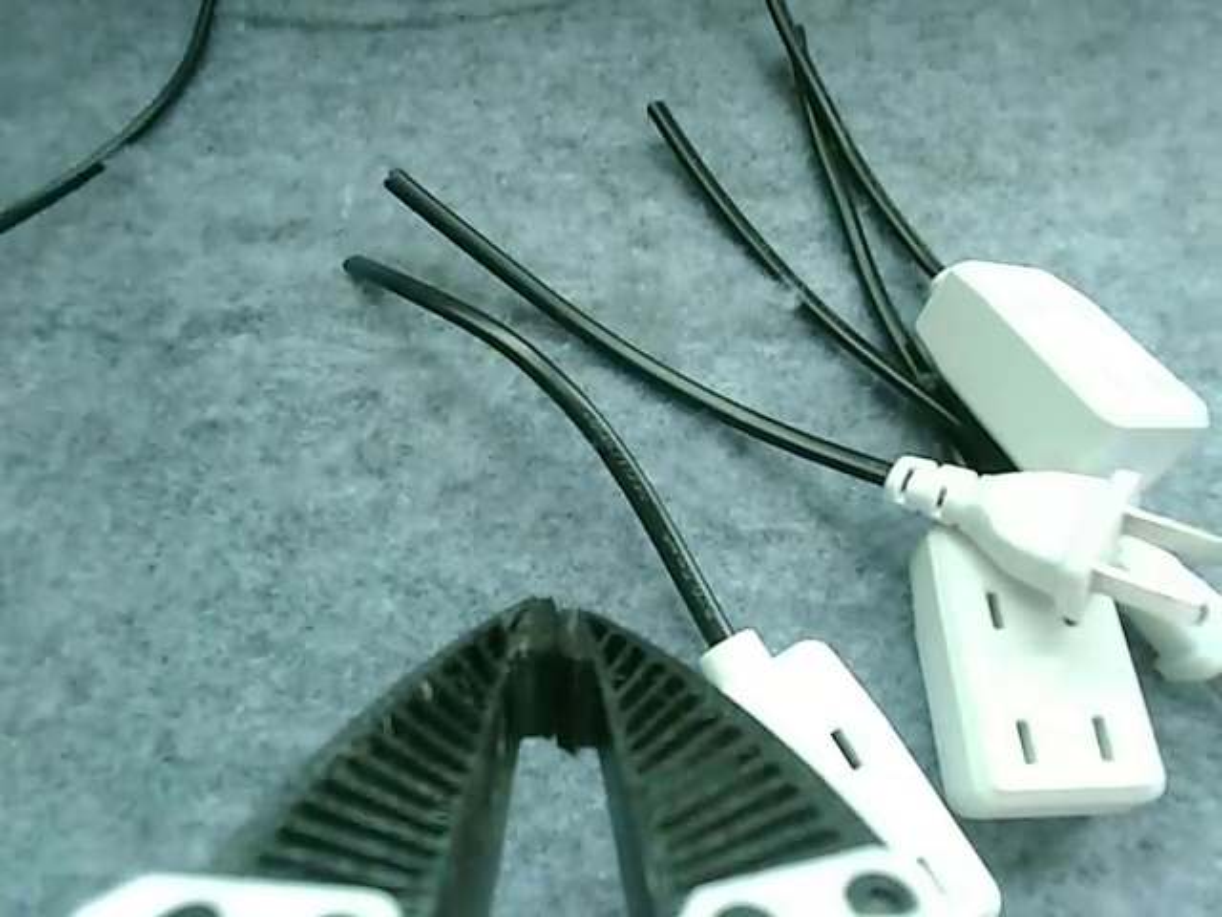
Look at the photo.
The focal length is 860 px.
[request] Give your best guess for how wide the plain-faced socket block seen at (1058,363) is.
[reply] 3.4cm
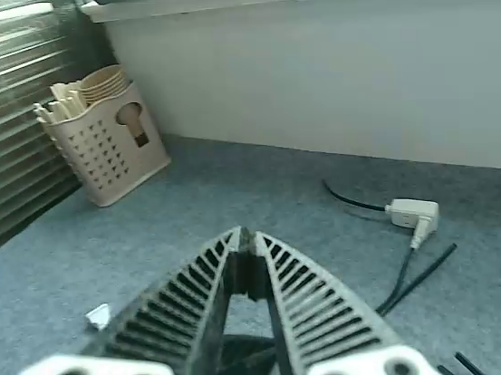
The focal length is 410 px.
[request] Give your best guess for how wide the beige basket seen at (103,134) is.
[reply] 14.7cm
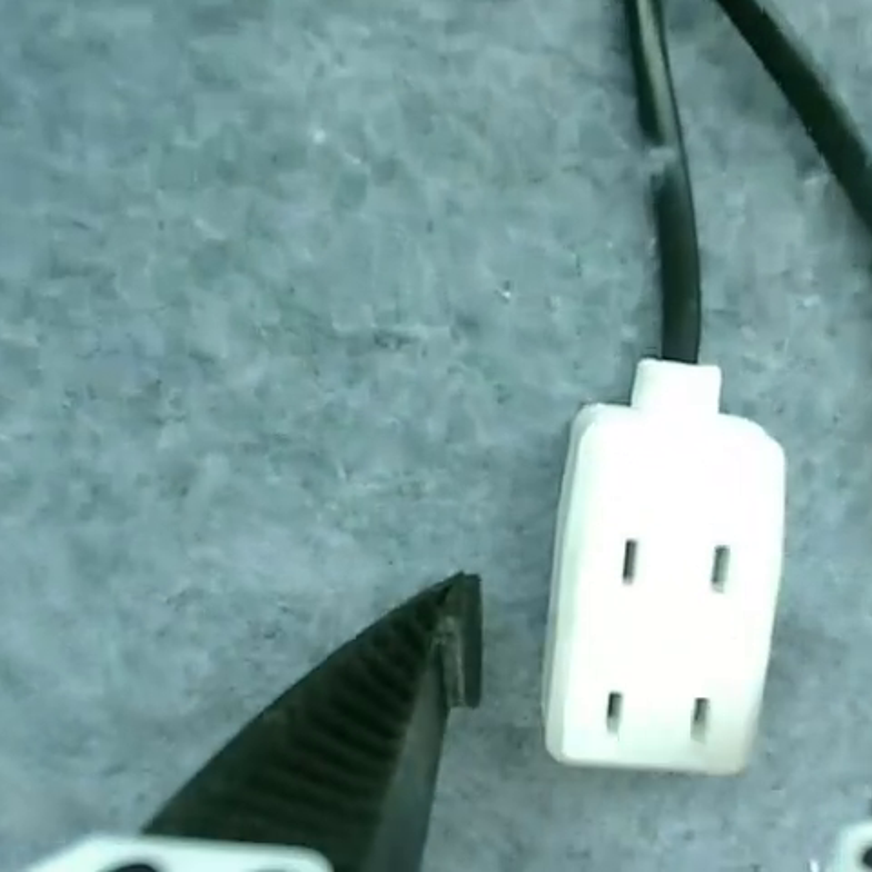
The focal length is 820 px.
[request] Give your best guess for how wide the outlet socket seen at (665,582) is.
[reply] 3.2cm
